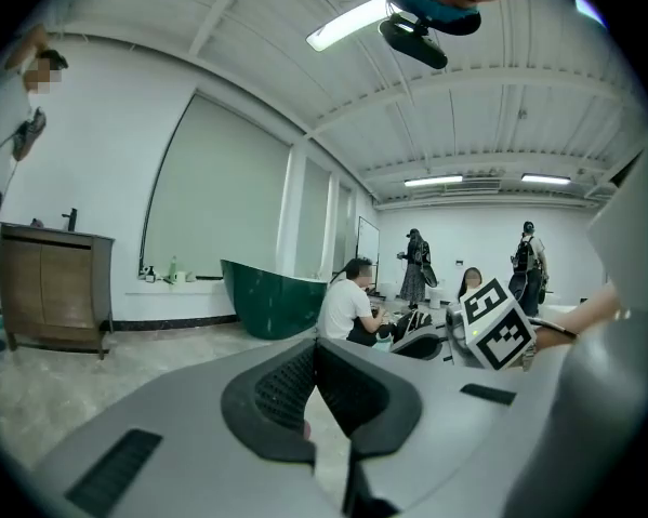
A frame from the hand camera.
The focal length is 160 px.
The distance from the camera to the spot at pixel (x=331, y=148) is 8.5 ft.
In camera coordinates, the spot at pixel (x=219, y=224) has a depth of 5.3 ft.
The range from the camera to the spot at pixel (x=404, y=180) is 11.4 ft.
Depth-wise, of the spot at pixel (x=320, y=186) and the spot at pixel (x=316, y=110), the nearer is the spot at pixel (x=316, y=110).
